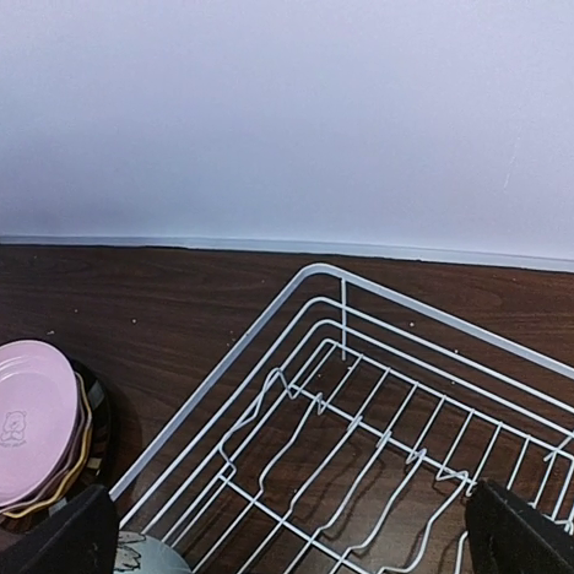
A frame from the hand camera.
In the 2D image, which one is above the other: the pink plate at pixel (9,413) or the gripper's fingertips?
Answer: the pink plate at pixel (9,413)
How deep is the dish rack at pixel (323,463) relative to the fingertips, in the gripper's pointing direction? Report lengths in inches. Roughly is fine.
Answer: 8 in
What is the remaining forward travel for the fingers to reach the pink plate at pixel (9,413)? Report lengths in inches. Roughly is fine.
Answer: 9 in
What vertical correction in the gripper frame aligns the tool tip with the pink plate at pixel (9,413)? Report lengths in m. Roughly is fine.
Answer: down by 0.19 m
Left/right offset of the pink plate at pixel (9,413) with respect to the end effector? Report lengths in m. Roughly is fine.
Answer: left by 0.31 m
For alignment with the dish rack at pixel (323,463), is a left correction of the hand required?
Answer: no
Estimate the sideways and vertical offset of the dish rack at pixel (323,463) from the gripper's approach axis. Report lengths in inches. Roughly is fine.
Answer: right by 1 in, down by 8 in
